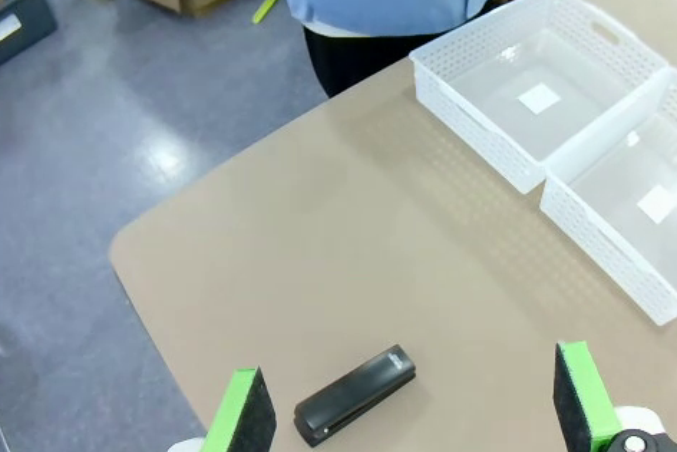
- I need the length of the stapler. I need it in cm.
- About 11.5 cm.
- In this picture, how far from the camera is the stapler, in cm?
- About 43.3 cm.
